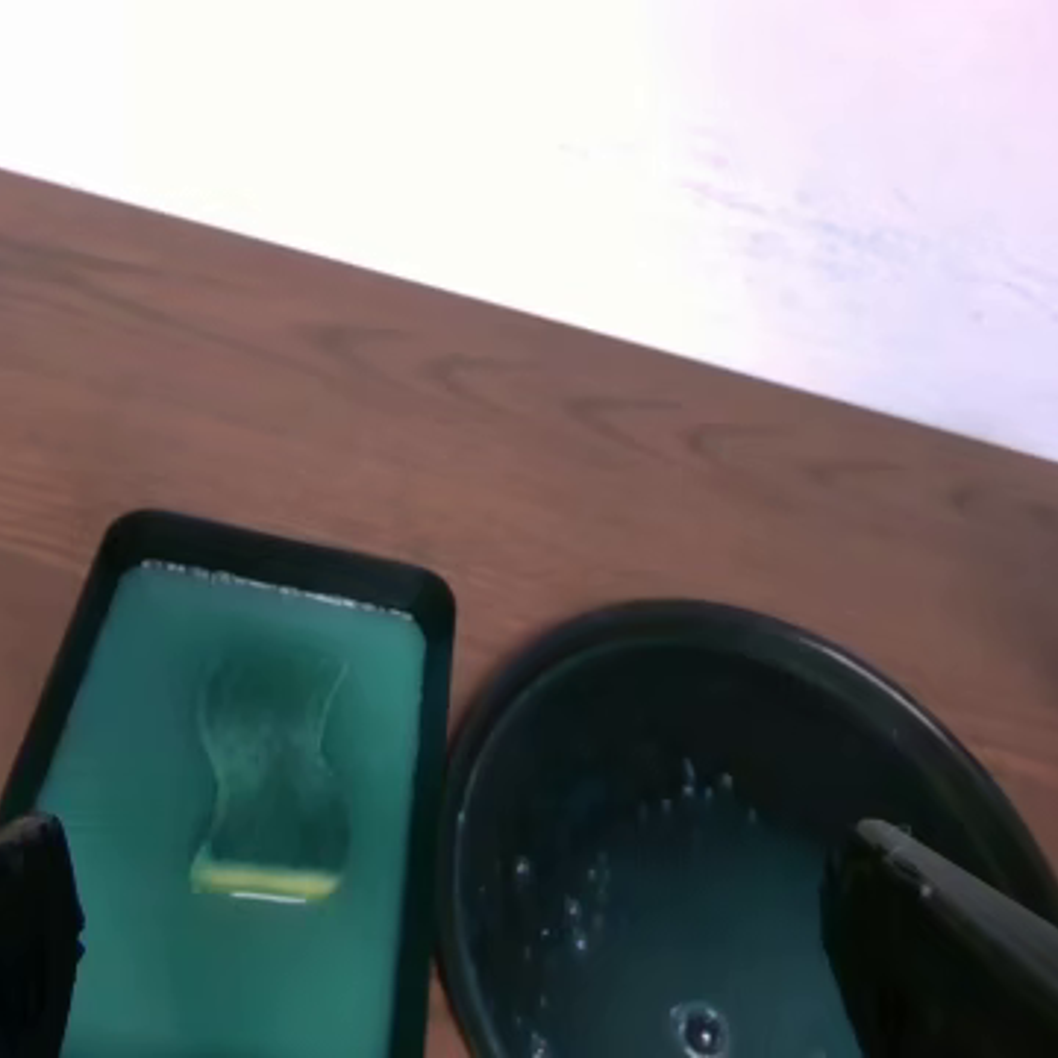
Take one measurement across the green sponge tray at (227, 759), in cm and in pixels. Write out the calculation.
Real size ≈ 19.7 cm
Opposite edges: (9, 776), (434, 806)
Apparent size = √((434 - 9)² + (806 - 776)²) = 426 px
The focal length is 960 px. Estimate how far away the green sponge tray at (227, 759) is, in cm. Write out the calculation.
Depth = focal length · real size / apparent size = 960 · 19.7 / 426 = 44.4 cm
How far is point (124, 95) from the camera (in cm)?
67.0
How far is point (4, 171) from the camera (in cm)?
71.3
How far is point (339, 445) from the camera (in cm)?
62.6
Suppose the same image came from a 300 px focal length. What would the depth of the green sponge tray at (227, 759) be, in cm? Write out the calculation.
Depth = focal length · real size / apparent size = 300 · 19.7 / 426 = 13.9 cm
